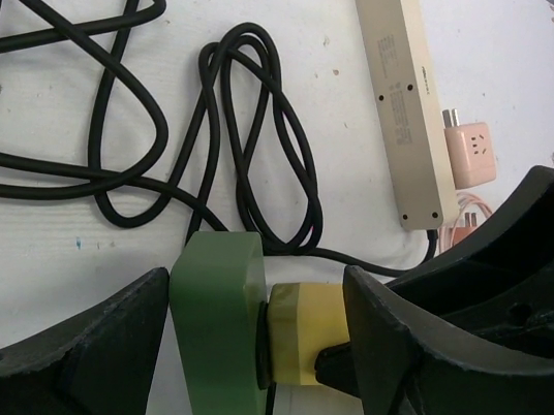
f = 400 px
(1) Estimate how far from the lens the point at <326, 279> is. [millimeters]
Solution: About 329 mm from the camera.
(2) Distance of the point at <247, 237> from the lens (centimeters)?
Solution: Approximately 16.3 cm.
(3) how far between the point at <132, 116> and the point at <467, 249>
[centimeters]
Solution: The distance is about 20.3 cm.
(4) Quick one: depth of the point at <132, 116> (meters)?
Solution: The point at <132, 116> sits about 0.250 m away.
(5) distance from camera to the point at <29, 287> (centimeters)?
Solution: Around 21.3 cm.
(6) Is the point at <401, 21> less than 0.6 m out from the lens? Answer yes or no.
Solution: yes
